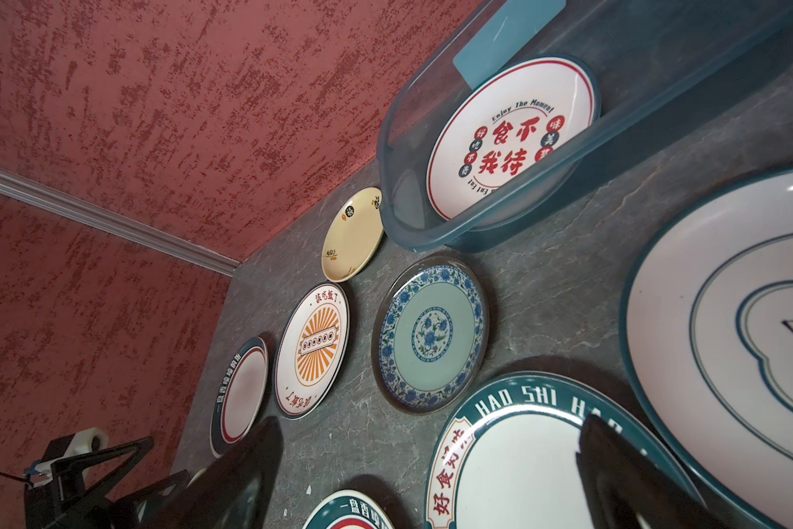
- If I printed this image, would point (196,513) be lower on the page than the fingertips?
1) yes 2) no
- 1) yes
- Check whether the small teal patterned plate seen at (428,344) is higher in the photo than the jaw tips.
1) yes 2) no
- 1) yes
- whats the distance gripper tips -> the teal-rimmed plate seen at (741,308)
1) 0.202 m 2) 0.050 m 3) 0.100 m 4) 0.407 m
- 1) 0.202 m
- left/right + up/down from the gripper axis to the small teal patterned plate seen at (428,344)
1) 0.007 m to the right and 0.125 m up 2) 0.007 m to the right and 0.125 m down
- 2) 0.007 m to the right and 0.125 m down
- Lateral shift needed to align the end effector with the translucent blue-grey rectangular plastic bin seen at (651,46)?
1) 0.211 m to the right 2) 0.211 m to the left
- 1) 0.211 m to the right
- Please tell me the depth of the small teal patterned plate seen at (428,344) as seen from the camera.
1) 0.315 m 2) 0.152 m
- 1) 0.315 m
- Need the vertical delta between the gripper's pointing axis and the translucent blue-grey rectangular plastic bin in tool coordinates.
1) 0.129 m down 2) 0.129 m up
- 2) 0.129 m up
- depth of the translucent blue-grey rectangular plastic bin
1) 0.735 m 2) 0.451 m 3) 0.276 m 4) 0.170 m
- 3) 0.276 m
